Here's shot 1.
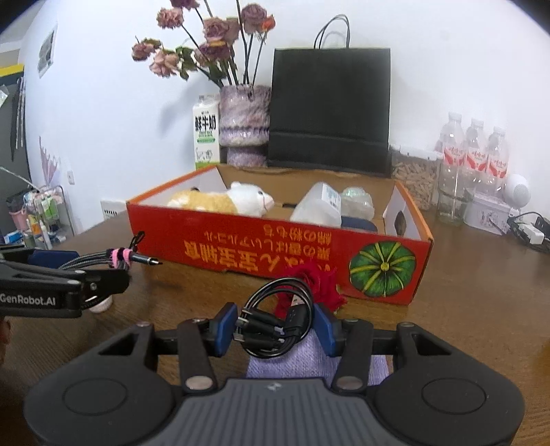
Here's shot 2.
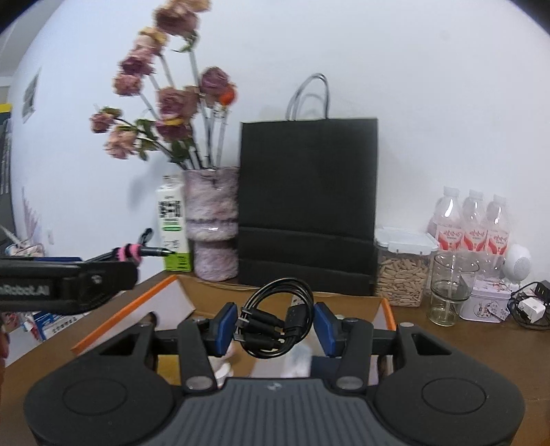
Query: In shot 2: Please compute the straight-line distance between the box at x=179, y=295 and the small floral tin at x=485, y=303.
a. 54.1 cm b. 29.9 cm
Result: a. 54.1 cm
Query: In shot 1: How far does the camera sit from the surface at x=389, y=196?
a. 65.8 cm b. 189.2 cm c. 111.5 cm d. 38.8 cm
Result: d. 38.8 cm
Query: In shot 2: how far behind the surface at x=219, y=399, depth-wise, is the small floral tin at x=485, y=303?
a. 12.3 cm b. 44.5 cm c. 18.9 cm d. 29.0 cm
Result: d. 29.0 cm
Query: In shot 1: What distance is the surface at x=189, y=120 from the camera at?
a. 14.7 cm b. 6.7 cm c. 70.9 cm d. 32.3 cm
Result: c. 70.9 cm
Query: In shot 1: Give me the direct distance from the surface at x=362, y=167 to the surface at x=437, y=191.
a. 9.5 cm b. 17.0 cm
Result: b. 17.0 cm
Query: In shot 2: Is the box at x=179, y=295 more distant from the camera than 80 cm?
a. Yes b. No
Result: b. No
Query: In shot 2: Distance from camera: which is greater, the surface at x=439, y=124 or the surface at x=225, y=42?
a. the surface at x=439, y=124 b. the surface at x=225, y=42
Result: b. the surface at x=225, y=42
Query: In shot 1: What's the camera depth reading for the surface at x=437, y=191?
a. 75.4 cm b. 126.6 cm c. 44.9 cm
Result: c. 44.9 cm
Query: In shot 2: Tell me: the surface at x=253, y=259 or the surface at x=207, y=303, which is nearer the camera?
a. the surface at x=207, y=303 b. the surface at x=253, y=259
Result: a. the surface at x=207, y=303
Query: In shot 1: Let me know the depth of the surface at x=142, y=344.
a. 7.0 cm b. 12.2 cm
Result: a. 7.0 cm
